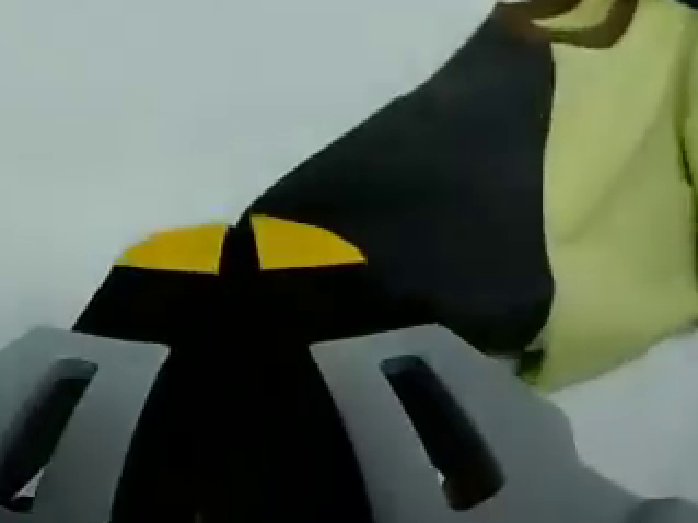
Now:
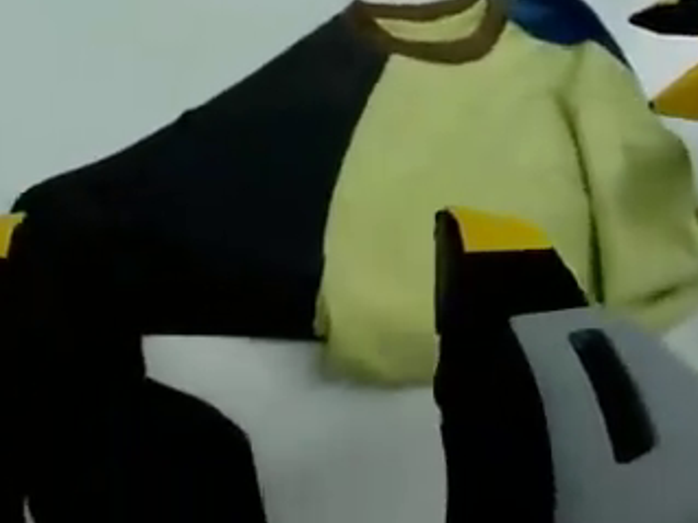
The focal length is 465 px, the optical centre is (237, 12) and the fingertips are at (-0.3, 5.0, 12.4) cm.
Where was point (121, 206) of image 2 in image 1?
[344, 213]
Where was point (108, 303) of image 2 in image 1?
[317, 320]
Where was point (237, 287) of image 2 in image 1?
[456, 303]
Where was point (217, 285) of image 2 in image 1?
[437, 303]
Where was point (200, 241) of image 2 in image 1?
[420, 259]
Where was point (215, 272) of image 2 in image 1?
[436, 289]
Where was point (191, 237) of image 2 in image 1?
[411, 255]
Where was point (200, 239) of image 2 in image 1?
[420, 256]
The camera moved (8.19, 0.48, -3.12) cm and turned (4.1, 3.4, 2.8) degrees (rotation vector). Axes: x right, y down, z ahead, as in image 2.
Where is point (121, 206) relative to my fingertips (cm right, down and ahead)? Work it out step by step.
In image 1: (344, 213)
Lens distortion: too large to triangulate
Depth by eye: about 19.0 cm
Right of the camera: about -5.2 cm
Down from the camera: about 8.7 cm
Offset = (right, down, depth) - fingertips = (-5.2, 8.7, 19.0) - (-0.3, 5.0, 12.4) = (-4.9, 3.7, 6.6) cm
If I closed now, would that point be between the fingertips? no
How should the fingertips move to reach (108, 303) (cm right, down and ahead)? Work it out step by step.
In image 1: (317, 320)
Lens distortion: too large to triangulate
Depth by eye: about 16.2 cm
Right of the camera: about -5.4 cm
Down from the camera: about 12.2 cm
Offset = (right, down, depth) - fingertips = (-5.4, 12.2, 16.2) - (-0.3, 5.0, 12.4) = (-5.1, 7.2, 3.8) cm
If I closed now, would that point be between the fingertips? no
